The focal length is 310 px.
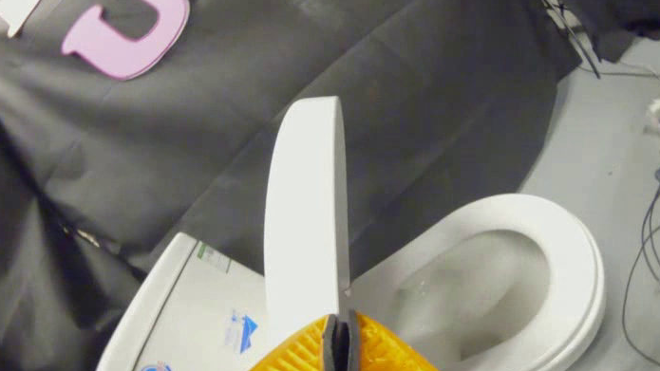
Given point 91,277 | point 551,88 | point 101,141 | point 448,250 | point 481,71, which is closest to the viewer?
point 448,250

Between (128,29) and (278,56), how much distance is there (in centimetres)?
38.1

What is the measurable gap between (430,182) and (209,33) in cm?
65.9

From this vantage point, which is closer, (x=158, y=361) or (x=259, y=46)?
(x=158, y=361)

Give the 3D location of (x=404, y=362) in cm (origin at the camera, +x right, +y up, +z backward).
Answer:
(2.6, -7.2, -9.1)

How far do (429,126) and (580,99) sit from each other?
67.1 centimetres

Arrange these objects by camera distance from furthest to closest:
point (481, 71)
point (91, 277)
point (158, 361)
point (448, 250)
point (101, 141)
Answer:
point (481, 71) > point (101, 141) > point (91, 277) > point (448, 250) > point (158, 361)

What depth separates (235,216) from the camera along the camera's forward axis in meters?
0.700

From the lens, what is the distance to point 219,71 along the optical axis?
596mm

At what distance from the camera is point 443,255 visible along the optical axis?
41.6cm

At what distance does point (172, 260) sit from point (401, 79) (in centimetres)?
62.0

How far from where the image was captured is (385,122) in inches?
26.94

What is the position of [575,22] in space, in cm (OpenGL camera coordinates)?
(96.6, 77.8, -77.2)

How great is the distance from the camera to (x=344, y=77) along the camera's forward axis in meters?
0.640

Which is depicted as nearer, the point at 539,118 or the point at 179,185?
the point at 179,185

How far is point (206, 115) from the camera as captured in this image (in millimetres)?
621

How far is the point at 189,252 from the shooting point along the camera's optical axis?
0.448 m

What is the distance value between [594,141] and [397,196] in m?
0.633

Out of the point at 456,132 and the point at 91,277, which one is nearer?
the point at 91,277

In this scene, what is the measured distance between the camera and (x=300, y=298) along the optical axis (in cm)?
13.5

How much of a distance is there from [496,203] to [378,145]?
353mm

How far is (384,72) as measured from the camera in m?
0.650

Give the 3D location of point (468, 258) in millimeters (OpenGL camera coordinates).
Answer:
(198, -119, -404)
